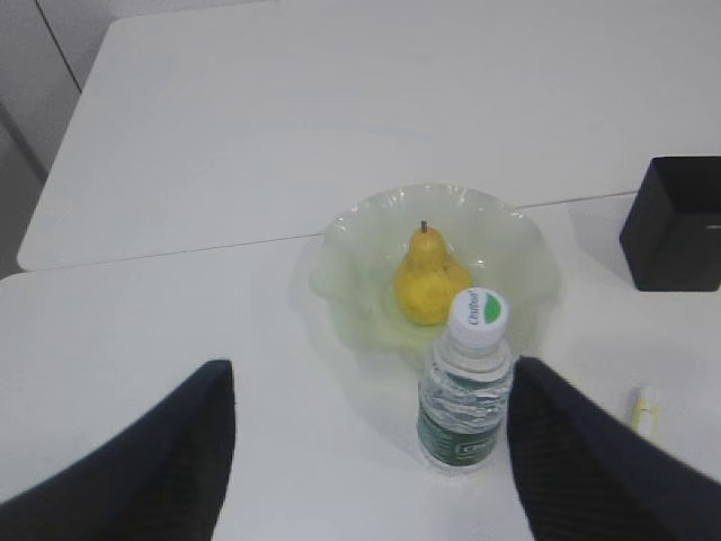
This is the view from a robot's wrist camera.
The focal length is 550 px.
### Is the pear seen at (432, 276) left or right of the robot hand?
right

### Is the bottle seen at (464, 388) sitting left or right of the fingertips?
right

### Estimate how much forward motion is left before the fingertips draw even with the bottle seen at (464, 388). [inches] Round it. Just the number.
7

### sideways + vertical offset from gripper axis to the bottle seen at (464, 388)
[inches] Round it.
right by 2; down by 5

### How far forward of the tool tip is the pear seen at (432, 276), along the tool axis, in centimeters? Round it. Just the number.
34

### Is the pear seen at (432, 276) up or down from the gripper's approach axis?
down

